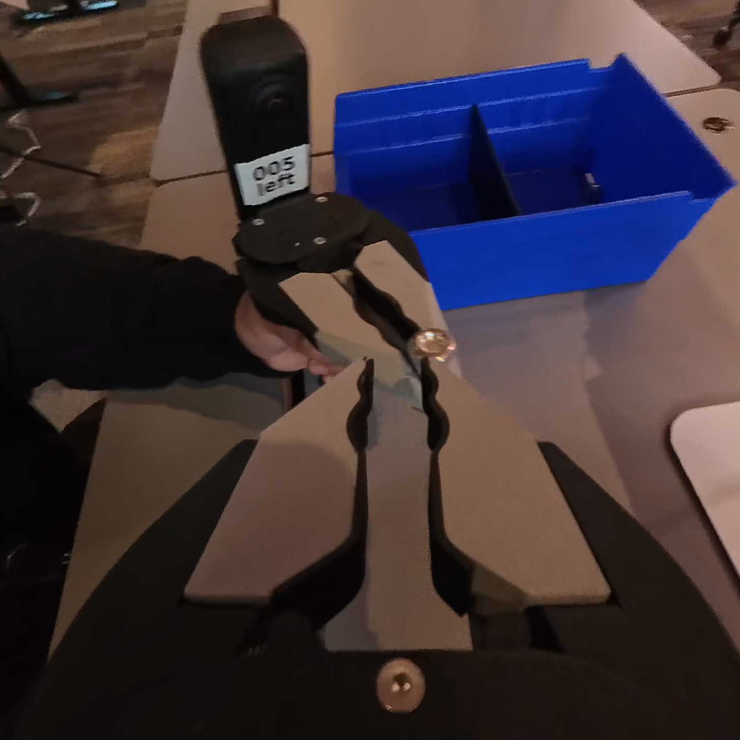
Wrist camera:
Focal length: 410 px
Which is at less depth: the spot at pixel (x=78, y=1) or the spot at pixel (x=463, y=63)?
spot at pixel (x=463, y=63)
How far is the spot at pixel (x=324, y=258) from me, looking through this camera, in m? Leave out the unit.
0.23
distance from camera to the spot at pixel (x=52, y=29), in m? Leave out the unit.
3.16
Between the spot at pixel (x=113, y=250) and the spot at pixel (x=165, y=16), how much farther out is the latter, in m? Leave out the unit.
2.69
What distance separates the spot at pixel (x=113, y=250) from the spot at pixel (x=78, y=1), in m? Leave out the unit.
4.39
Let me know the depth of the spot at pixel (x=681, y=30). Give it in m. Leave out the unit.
2.17
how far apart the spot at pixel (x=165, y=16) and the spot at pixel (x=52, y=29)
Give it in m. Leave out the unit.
0.80
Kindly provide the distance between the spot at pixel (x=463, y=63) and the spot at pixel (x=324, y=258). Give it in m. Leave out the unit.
0.60
